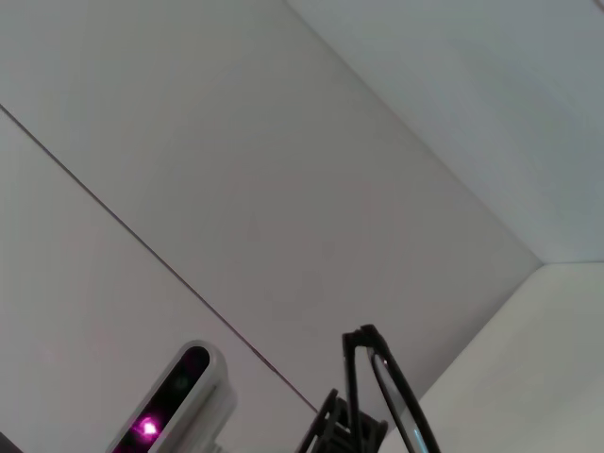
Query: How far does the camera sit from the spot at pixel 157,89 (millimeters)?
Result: Looks like 815 millimeters.
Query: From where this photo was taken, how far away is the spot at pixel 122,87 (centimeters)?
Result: The depth is 81.5 centimeters.
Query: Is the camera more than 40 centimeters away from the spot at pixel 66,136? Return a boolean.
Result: true
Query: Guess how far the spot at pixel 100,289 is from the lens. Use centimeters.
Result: It's 84.0 centimeters away.
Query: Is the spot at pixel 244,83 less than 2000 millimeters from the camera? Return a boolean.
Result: true
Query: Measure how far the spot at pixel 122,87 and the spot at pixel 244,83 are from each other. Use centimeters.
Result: Roughly 17.3 centimeters in a straight line.
